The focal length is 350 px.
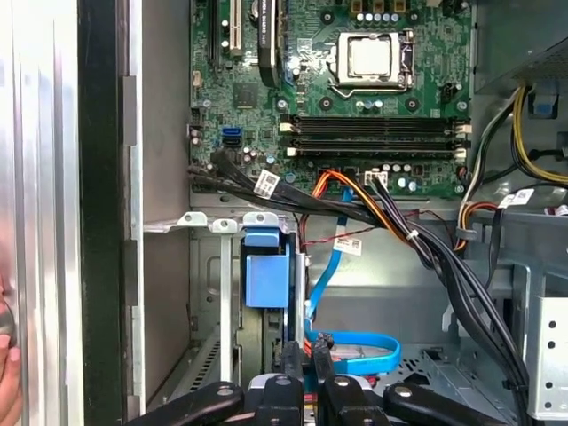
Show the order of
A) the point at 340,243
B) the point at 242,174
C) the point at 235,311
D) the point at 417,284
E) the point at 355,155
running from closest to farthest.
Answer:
the point at 235,311 < the point at 242,174 < the point at 340,243 < the point at 355,155 < the point at 417,284

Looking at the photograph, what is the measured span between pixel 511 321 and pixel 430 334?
70 mm

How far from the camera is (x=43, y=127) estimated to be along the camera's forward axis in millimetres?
334

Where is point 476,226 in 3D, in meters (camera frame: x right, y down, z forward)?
(0.155, 0.007, 0.280)

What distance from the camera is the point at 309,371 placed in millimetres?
151

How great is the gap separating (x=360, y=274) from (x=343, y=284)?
0.019 metres

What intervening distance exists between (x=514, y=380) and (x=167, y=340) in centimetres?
22.7

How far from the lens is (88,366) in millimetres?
163

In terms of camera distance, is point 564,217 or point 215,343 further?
point 215,343

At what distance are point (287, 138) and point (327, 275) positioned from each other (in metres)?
0.119

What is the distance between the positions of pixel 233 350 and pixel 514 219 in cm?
19.9

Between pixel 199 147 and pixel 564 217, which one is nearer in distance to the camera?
pixel 564 217

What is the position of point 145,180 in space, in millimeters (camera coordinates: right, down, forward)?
(-86, -23, 220)

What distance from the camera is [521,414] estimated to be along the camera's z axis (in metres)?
0.195

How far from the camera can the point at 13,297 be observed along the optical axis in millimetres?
346

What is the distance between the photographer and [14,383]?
1.104 feet

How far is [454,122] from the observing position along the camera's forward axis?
0.291 metres

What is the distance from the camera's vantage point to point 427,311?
1.087 ft

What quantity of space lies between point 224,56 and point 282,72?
5.5cm

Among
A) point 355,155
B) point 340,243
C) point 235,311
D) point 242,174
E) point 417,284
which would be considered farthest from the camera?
point 417,284

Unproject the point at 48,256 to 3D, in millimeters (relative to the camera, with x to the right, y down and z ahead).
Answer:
(-230, 38, 341)

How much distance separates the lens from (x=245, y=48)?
30.5 cm
